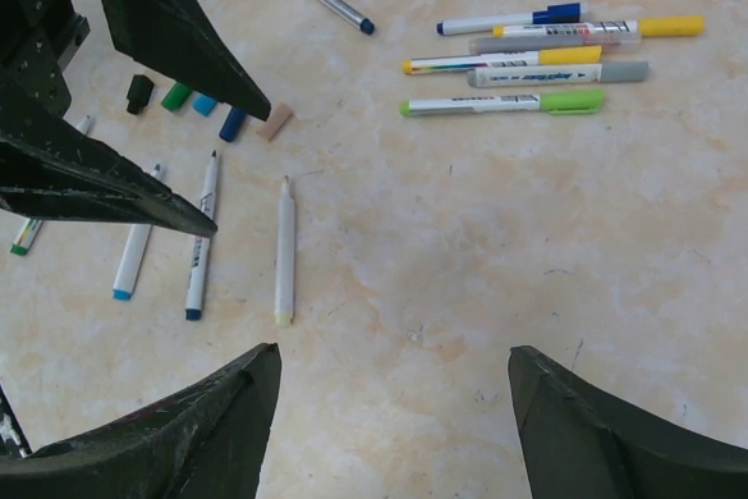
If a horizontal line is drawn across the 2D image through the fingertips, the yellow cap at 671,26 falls above it.
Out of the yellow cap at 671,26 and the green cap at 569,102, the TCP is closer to the green cap.
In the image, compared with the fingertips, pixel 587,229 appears higher.
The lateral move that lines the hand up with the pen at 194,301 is 14.8 cm to the left.
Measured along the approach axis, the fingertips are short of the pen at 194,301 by 14.0 cm.
